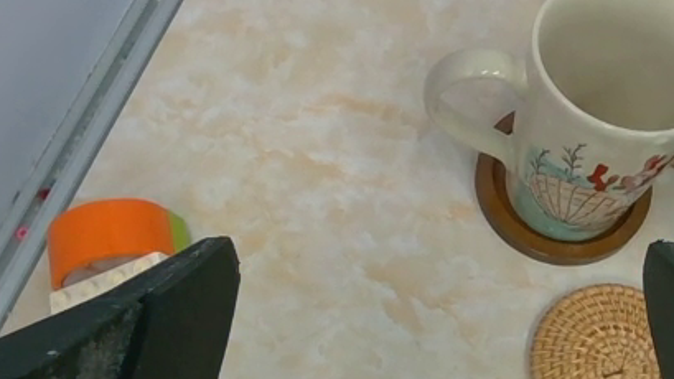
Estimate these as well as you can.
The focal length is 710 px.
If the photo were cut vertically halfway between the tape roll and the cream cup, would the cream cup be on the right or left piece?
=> Right
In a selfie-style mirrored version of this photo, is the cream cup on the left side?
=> Yes
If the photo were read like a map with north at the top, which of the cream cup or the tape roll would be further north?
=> The cream cup
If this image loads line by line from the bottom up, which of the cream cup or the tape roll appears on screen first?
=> The tape roll
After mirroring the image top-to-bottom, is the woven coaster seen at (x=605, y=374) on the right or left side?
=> Right
